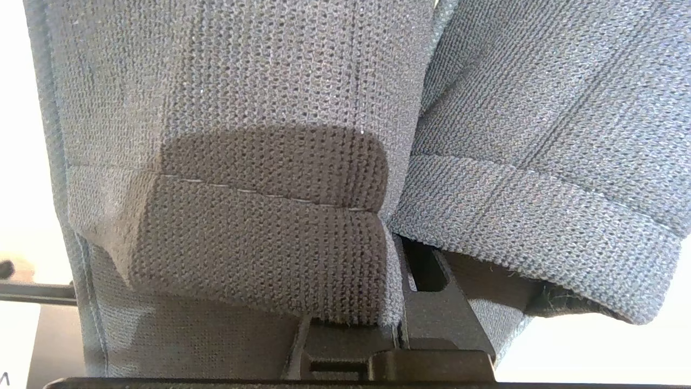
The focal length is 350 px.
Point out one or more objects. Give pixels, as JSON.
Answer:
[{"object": "grey knit slippers", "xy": [270, 162]}]

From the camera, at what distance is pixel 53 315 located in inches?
12.90
